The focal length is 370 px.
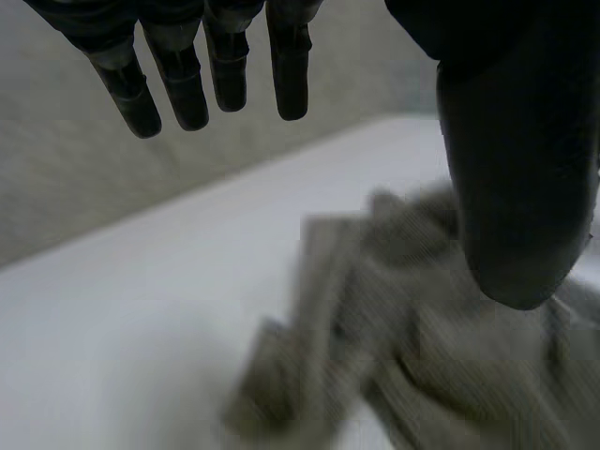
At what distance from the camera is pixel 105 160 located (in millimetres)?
619

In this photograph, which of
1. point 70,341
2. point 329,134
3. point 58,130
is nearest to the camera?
point 70,341

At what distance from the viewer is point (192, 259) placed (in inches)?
20.19

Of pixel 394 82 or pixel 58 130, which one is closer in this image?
pixel 58 130

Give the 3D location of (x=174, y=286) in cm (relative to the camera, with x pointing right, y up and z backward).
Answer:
(-16.0, -7.4, -46.5)

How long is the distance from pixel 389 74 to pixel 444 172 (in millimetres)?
468

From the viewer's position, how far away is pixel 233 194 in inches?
27.29

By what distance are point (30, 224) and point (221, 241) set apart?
1.041 feet

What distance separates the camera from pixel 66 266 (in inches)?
21.91

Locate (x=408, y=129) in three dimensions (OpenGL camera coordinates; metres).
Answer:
(0.252, 0.231, -0.863)

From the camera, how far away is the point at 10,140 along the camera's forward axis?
53.6cm

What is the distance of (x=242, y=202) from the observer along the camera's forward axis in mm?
650

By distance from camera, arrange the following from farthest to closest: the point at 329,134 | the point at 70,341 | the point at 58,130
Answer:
the point at 329,134
the point at 58,130
the point at 70,341

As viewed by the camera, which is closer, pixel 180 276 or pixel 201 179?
pixel 180 276

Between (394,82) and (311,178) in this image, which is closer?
(311,178)

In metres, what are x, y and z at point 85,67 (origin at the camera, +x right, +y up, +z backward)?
(-0.333, 0.249, -0.565)

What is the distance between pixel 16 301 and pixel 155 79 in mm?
401

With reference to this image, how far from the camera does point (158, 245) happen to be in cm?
56.7

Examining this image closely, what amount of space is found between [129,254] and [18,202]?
7.61 inches

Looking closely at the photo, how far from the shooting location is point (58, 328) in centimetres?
43.1

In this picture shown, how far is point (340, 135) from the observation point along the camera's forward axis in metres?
0.911

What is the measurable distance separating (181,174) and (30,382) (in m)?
0.426

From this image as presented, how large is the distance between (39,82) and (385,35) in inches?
29.50
